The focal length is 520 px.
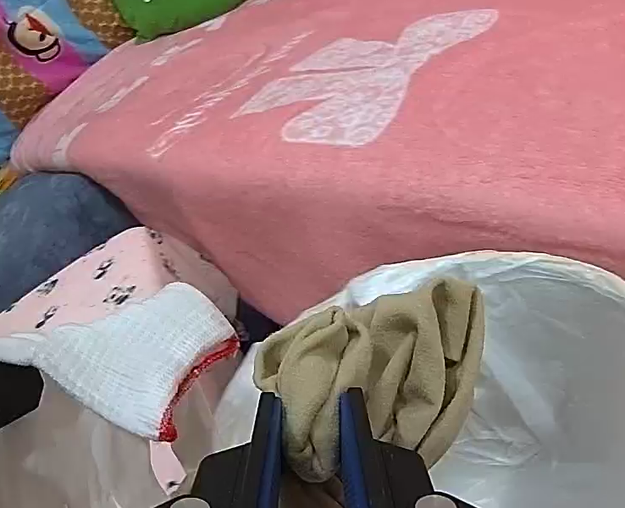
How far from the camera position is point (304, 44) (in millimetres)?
651

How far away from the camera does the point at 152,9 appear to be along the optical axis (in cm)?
114.0

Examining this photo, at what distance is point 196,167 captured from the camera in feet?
1.68

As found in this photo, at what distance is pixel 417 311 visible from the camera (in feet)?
0.41

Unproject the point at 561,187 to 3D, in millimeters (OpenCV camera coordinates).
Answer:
(143, -40, 278)

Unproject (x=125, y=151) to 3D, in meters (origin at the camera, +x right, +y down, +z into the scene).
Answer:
(-0.242, -0.135, 0.646)

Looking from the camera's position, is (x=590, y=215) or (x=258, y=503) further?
(x=590, y=215)

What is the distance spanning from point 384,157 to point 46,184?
2.481 feet

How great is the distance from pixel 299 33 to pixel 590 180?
1.773 ft

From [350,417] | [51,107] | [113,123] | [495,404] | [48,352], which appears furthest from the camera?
[51,107]

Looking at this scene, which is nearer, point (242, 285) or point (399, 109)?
point (399, 109)

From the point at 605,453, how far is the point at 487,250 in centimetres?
17.3

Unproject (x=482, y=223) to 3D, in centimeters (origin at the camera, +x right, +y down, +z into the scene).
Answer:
(10.3, -2.0, 30.8)

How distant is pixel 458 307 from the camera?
5.10 inches

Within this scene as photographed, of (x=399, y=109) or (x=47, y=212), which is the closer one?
(x=399, y=109)

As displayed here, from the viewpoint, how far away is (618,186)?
259 millimetres

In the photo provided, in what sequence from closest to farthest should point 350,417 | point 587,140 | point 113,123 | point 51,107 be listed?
1. point 350,417
2. point 587,140
3. point 113,123
4. point 51,107

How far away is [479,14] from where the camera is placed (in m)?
0.51

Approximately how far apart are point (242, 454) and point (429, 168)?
0.916ft

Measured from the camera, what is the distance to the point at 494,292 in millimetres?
300

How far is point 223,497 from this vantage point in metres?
0.08

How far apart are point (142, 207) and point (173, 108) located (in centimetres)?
14.5

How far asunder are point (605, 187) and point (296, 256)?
0.926ft
